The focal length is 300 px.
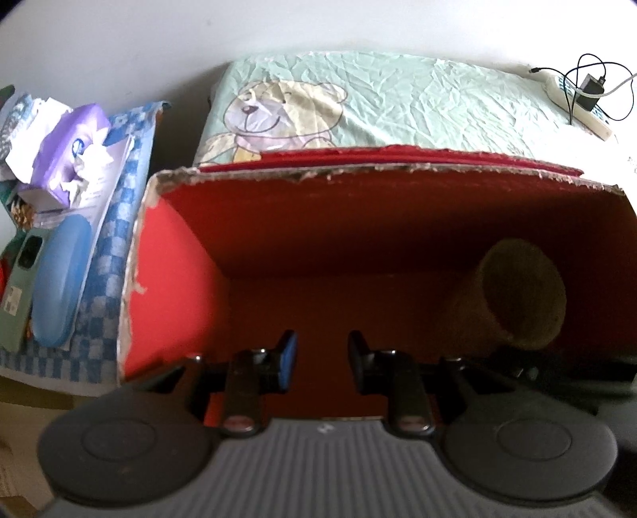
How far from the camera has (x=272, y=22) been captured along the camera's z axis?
0.305 meters

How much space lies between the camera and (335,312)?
191 mm

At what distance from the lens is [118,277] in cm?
24.3

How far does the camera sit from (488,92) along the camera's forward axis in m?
0.390

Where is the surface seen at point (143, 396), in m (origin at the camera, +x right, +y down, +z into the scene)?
(-0.048, 0.035, 0.060)

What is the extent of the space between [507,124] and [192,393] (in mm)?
487

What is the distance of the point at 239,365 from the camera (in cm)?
8.5

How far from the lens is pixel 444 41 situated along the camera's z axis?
0.370 meters

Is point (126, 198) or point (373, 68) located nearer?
point (126, 198)

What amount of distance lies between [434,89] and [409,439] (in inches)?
17.83

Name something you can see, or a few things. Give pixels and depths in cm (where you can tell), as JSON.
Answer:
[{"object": "red cardboard box", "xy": [175, 255]}, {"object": "blue checkered cloth", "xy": [108, 287], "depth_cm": 23.4}, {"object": "green phone", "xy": [20, 291]}, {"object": "blue case", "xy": [60, 287]}, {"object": "teddy-bear pillow", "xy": [358, 104], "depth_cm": 32.2}, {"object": "purple tissue pack", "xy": [76, 148]}]

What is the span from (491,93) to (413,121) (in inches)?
8.97

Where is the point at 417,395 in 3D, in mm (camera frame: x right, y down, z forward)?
(24, 35, 71)

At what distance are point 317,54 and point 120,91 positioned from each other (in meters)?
0.307

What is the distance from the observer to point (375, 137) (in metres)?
0.295

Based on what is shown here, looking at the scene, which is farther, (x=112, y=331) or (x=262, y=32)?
(x=262, y=32)

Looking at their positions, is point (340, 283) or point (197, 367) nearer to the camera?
point (197, 367)

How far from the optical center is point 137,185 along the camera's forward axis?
0.286m
